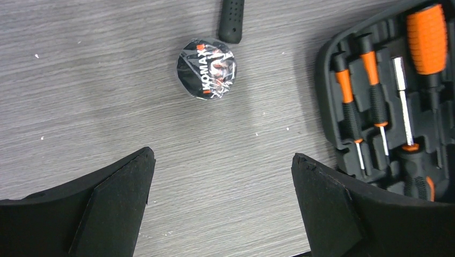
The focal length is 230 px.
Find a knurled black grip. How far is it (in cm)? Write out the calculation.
Position in the image: (231, 21)
Edges: (220, 20), (242, 22)
Span in the image = sqrt((242 - 220)**2 + (22 - 20)**2) = 22 px
Real span ~ 1.9 cm
Distance = focal length * real span / span in the image = 230 * 1.9 / 22 = 19.9 cm
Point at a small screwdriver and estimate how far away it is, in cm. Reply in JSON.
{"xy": [340, 63], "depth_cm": 20.9}
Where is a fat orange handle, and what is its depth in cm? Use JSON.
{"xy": [427, 30], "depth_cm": 21.3}
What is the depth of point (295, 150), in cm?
25.8
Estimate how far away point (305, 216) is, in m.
0.123
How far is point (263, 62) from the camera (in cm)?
22.7
